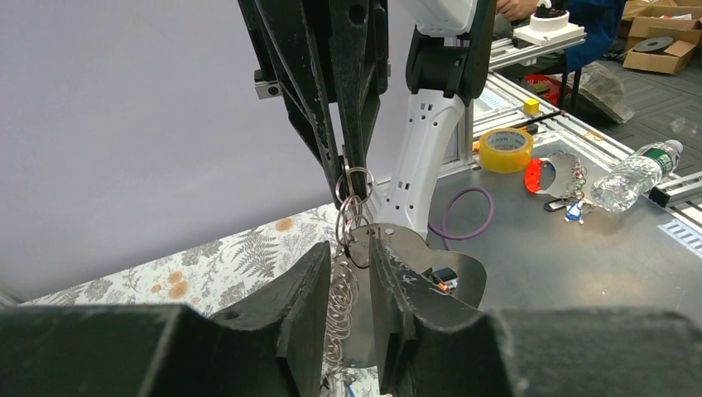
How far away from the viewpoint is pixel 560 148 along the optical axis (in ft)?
2.503

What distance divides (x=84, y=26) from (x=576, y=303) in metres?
0.806

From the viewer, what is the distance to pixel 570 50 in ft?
4.106

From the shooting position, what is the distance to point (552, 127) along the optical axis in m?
0.828

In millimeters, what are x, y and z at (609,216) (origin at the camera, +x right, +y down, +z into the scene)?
(438, 24, 601)

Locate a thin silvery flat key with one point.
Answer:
(431, 268)

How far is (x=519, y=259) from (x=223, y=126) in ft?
1.831

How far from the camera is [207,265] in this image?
0.707 m

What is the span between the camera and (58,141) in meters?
0.587

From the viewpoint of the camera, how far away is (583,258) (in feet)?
1.809

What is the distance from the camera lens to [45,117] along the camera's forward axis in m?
0.562

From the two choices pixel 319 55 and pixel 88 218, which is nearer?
pixel 319 55

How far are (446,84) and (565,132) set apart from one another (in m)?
0.520

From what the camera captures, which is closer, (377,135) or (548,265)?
(548,265)

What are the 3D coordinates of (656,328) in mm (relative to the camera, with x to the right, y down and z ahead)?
(28, 11, 32)

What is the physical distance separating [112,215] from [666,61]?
321.1 centimetres

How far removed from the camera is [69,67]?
530mm

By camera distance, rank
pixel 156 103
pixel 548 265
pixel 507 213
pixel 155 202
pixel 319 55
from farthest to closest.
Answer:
pixel 155 202 > pixel 507 213 > pixel 156 103 > pixel 548 265 > pixel 319 55
